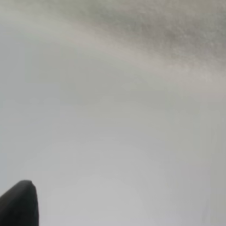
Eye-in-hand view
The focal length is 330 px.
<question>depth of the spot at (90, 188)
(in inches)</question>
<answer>Its depth is about 9.3 inches.</answer>
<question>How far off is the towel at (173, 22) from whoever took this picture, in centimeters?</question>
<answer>Looks like 20.4 centimeters.</answer>
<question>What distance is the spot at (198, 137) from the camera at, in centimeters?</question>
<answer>Maybe 21.1 centimeters.</answer>
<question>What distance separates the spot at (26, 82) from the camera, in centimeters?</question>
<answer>Looks like 23.2 centimeters.</answer>
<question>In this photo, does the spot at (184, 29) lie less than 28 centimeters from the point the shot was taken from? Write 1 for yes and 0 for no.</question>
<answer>1</answer>
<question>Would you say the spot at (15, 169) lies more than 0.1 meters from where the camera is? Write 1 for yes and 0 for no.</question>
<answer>1</answer>
